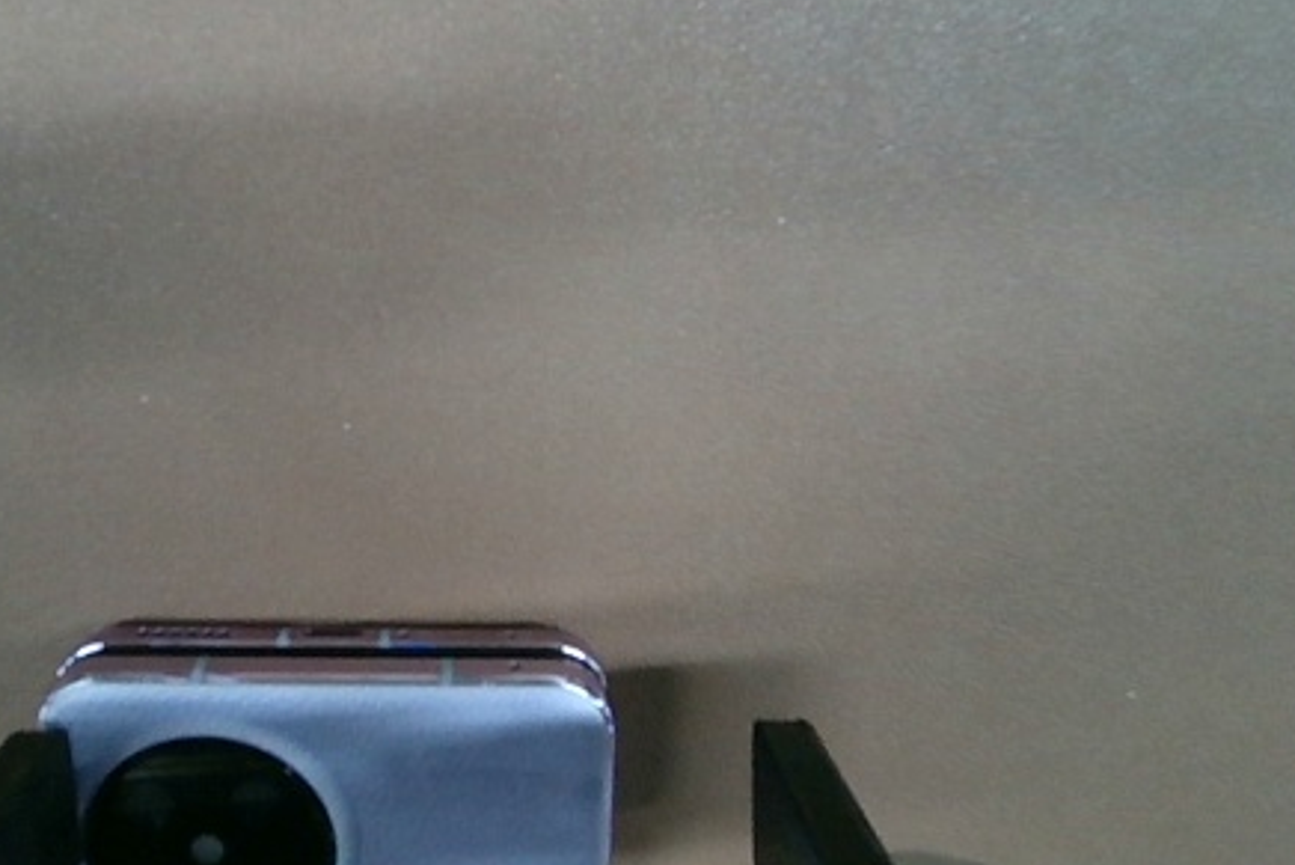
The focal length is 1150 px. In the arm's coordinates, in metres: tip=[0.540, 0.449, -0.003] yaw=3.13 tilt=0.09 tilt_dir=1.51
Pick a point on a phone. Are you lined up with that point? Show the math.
Phone: at (331, 857)
Going straight down, the gripper lands at: (415, 744)
Error right in the picture ≈ -0.010 m
Error up in the picture ≈ -0.004 m
Picture right, in the arm's axes = (cos(yaw), sin(yaw)) = (cos(3.13), sin(3.13)) = (-1.000, 0.012)
Picture up, in the arm's axes = (-sin(yaw), cos(yaw)) = (-0.012, -1.000)
Move = error right × picture right + error up × picture up = -0.010 × (-1.000, 0.012) + (-0.004) × (-0.012, -1.000) = (0.010, 0.004) m
New position = tip + move = (0.540, 0.449) + (0.010, 0.004) = (0.550, 0.453) m
Length of the move = √(0.010² + 0.004²) = 0.011 m
Lined up (within 0.02 m)? 0.011 < 0.02, so yes
